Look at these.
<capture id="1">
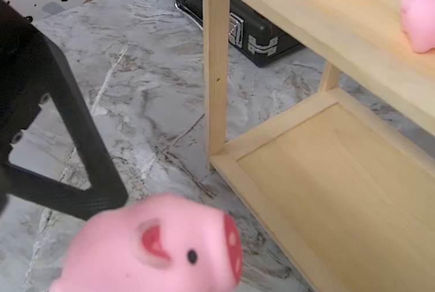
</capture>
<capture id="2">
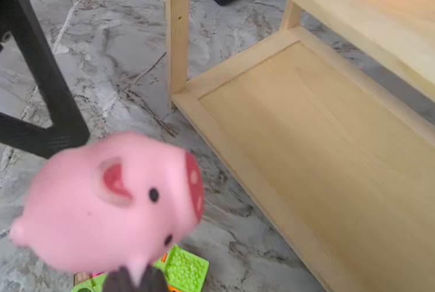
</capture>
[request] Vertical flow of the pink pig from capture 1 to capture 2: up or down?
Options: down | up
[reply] up
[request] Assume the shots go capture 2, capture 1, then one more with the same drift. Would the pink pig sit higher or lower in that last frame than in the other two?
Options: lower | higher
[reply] lower
